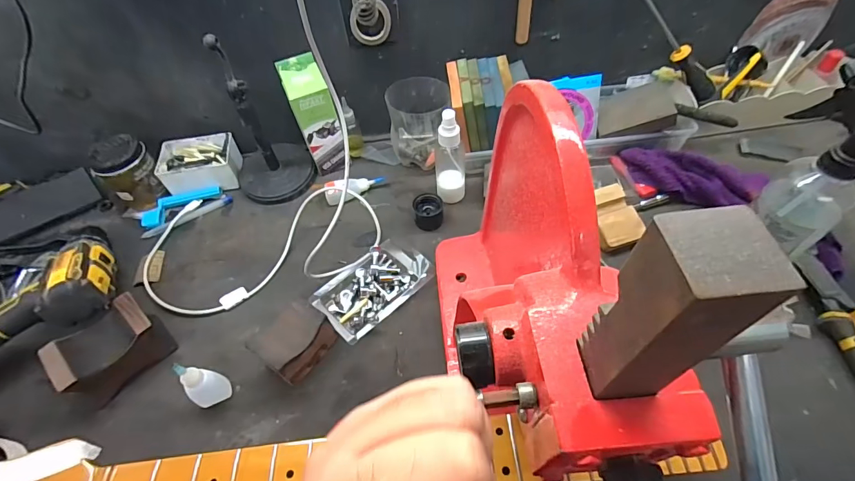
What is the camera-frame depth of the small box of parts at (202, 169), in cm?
61.8
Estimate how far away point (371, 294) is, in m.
0.485
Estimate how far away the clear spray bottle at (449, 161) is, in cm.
54.0
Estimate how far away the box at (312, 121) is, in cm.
58.6
